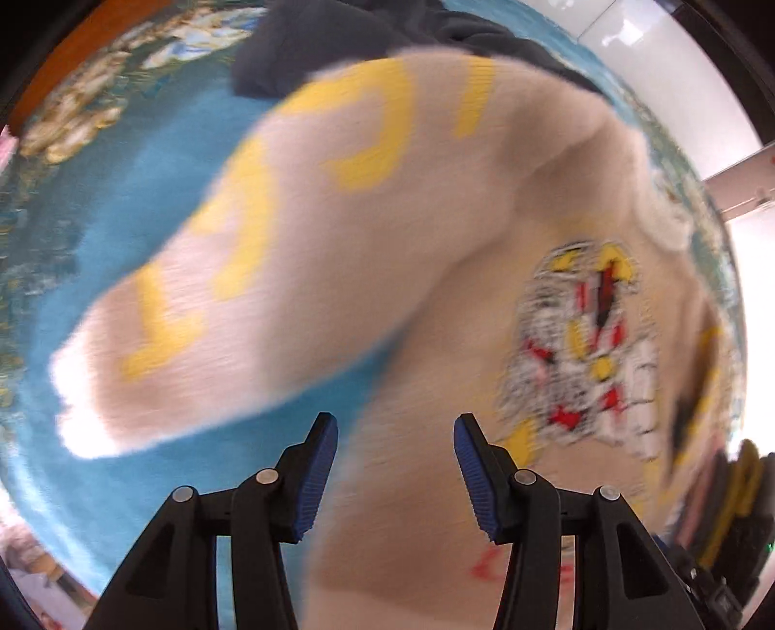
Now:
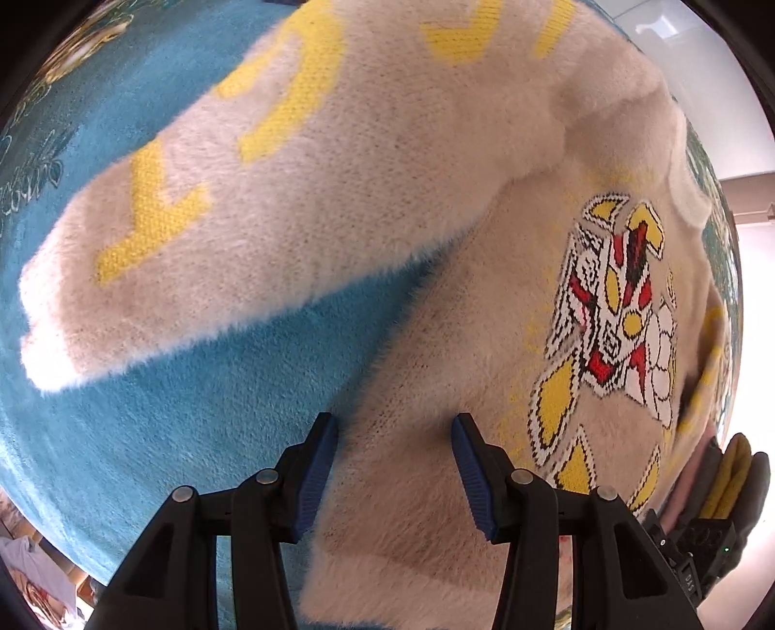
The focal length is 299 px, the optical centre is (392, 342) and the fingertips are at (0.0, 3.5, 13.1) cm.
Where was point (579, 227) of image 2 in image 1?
[534, 287]
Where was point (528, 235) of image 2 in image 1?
[476, 311]
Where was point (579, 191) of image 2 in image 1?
[533, 250]
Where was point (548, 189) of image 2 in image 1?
[497, 259]
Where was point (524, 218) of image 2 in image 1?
[470, 296]
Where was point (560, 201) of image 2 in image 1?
[510, 267]
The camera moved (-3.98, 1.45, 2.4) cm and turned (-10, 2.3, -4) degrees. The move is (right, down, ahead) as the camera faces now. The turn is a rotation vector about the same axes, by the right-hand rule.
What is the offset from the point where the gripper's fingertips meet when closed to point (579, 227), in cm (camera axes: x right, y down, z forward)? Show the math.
In image 1: (534, 287)
Lens distortion: too large to triangulate
Depth ≈ 14.8 cm
Right of the camera ≈ 11.5 cm
Down from the camera ≈ -7.1 cm
Offset = (right, down, depth) - fingertips = (11.5, -7.1, 14.8) - (0.0, 3.5, 13.1) = (11.5, -10.6, 1.7) cm
Would the fingertips close on that exact spot? no
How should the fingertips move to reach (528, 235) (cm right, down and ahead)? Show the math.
In image 1: (476, 311)
Lens distortion: too large to triangulate
Depth ≈ 13.9 cm
Right of the camera ≈ 7.2 cm
Down from the camera ≈ -5.6 cm
Offset = (right, down, depth) - fingertips = (7.2, -5.6, 13.9) - (0.0, 3.5, 13.1) = (7.2, -9.1, 0.8) cm
Would the fingertips close on that exact spot? no
